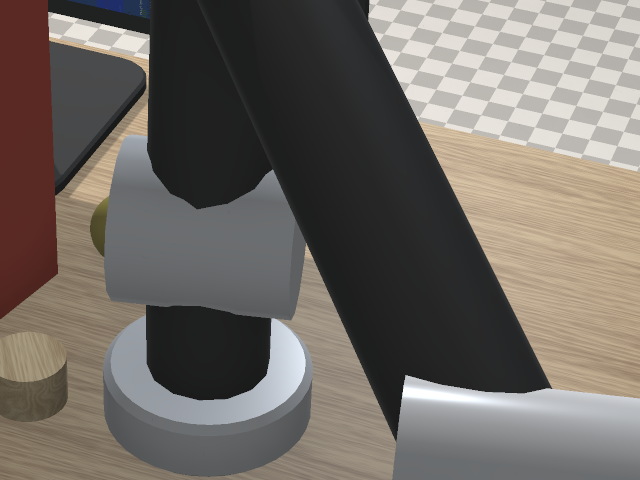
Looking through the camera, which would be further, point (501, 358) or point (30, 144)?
point (30, 144)

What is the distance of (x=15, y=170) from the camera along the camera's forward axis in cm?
112.8

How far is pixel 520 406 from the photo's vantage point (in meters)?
0.79

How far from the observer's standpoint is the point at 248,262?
100.1 cm

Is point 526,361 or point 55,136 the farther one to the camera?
point 55,136

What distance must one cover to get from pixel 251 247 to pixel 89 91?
1.243 ft

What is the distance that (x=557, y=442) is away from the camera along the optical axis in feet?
2.53

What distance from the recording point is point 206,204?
999mm

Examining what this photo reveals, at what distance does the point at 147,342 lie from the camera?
1076 mm

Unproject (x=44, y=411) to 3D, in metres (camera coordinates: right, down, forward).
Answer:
(-0.144, 0.090, 1.098)

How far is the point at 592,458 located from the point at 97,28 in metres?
2.16

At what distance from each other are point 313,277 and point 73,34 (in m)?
1.69

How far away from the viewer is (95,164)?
1.30 metres

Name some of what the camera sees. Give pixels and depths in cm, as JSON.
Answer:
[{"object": "cylinder", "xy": [32, 376], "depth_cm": 108.6}]

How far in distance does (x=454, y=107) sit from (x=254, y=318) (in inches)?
67.56

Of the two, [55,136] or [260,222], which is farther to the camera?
[55,136]

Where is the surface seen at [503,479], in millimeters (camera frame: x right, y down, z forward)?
(67, 88, 766)

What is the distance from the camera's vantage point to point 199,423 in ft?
3.45
